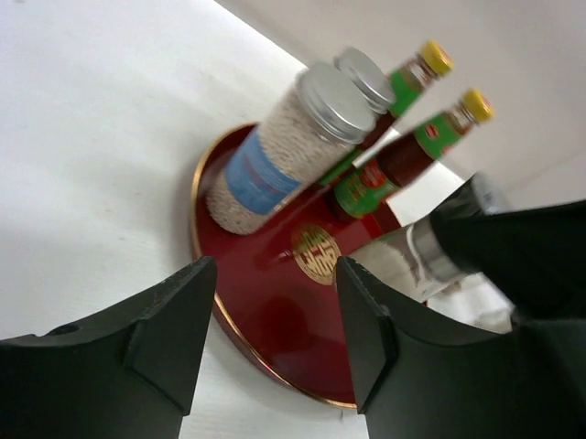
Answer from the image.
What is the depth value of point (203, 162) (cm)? 30.2 centimetres
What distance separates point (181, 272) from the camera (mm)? 123 millimetres
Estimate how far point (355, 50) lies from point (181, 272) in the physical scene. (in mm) 248 millimetres
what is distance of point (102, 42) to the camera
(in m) 0.333 metres
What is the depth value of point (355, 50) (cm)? 29.0 centimetres
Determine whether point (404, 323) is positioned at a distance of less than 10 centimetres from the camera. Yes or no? yes
